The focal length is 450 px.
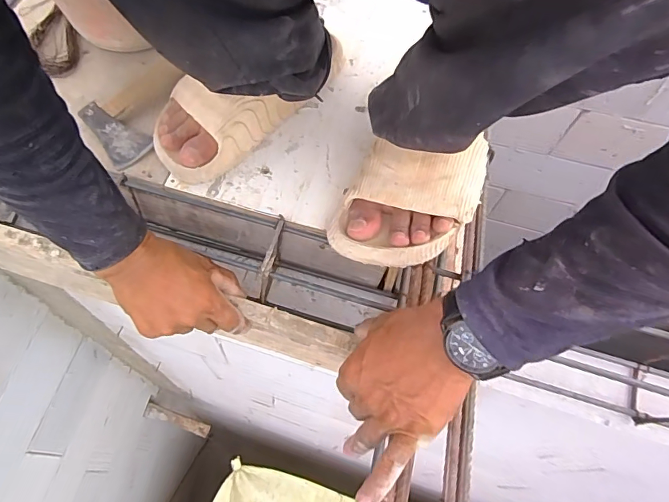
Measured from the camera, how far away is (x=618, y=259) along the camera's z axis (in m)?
0.26

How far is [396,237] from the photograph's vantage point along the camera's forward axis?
17.38 inches

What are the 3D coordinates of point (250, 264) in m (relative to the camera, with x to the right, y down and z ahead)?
(-0.112, 0.017, 0.570)

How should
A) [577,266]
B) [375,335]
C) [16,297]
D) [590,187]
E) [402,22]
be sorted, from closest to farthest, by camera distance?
[577,266]
[375,335]
[402,22]
[16,297]
[590,187]

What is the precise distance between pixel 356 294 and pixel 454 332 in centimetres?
25.0

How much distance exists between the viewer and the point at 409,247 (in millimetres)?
438

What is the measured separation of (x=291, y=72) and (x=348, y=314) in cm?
29.3

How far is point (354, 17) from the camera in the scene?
2.138ft

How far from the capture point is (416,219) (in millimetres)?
451

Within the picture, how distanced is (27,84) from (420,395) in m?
0.35

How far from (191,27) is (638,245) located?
1.098 feet

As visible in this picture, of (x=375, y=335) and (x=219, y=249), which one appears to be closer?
(x=375, y=335)

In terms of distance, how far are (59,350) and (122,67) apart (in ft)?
2.50

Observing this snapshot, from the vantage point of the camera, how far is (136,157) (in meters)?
0.50

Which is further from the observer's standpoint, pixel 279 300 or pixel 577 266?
pixel 279 300

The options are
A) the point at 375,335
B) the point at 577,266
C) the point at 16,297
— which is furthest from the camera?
the point at 16,297

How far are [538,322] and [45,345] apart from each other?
3.405ft

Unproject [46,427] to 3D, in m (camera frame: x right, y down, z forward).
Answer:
(-0.717, 0.437, 1.045)

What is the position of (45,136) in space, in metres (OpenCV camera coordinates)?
(-0.203, -0.081, 0.284)

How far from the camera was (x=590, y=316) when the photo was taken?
282 mm

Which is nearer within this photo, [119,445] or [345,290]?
[345,290]

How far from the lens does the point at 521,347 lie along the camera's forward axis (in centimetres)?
30.5

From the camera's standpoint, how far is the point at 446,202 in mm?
446
